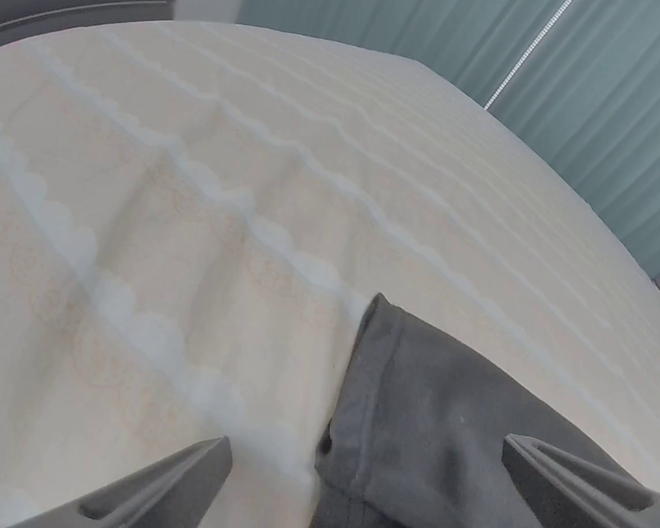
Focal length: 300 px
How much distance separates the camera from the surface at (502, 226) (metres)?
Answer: 0.291 m
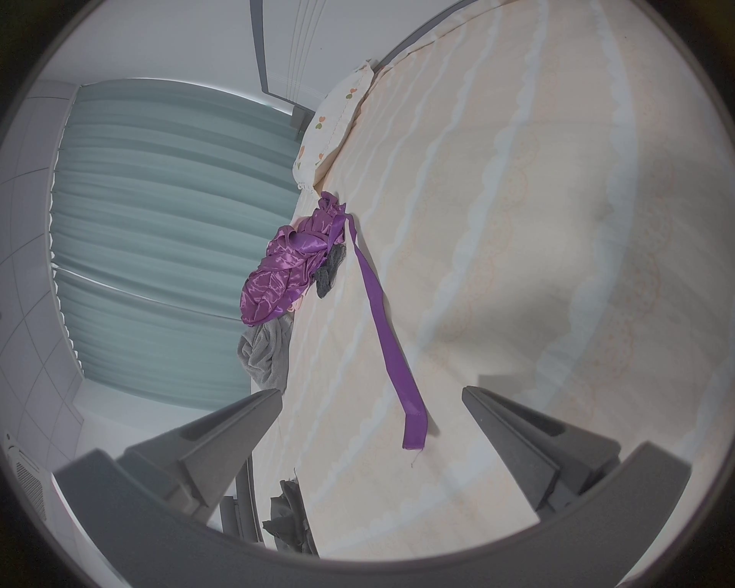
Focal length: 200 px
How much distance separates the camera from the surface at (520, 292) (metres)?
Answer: 0.084 m
